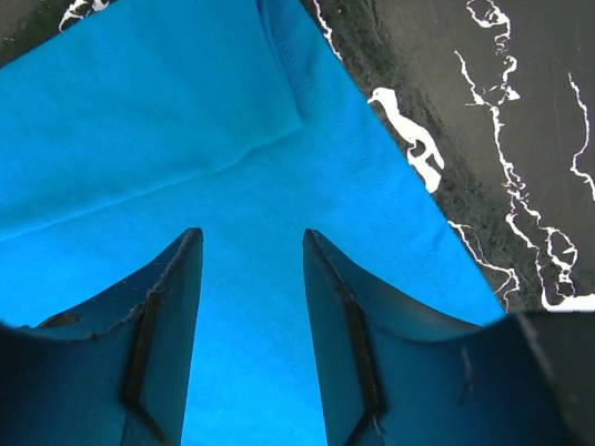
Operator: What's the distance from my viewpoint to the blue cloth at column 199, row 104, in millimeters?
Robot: Approx. 166 mm
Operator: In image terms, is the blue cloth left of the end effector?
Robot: Yes
